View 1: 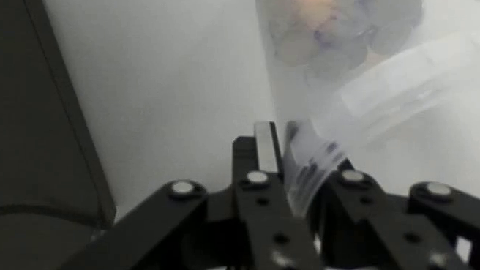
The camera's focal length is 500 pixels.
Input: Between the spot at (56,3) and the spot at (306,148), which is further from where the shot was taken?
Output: The spot at (56,3).
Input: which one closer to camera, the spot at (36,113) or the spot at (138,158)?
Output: The spot at (36,113).
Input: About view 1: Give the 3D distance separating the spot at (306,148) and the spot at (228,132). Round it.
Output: ~8 inches.
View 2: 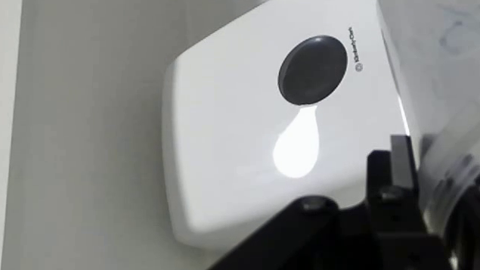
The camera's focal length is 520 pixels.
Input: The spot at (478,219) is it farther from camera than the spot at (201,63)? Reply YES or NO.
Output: NO.
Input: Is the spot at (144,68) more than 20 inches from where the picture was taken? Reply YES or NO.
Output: YES.
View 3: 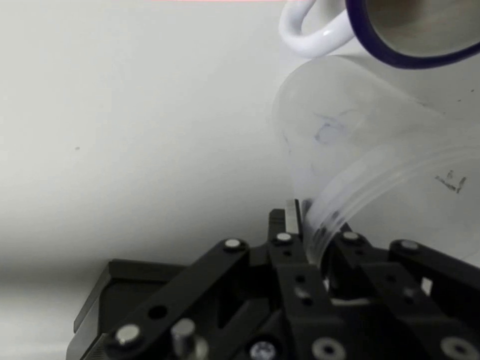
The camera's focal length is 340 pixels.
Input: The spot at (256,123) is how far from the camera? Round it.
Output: ~10 inches.
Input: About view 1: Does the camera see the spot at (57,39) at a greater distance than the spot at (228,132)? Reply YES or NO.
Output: NO.
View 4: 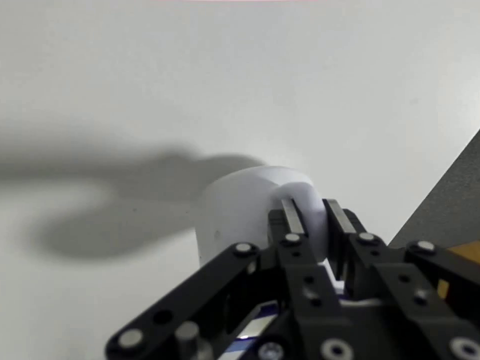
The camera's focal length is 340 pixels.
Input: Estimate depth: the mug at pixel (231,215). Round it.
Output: ~7 inches.
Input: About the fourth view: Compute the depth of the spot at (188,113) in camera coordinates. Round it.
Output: ~7 inches.
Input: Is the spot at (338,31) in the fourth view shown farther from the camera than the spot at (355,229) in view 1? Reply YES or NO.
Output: YES.
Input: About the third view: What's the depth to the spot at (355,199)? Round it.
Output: ~5 inches.
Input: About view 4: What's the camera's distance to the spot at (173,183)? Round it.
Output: ~9 inches.
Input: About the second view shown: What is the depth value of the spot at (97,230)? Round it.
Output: ~24 inches.
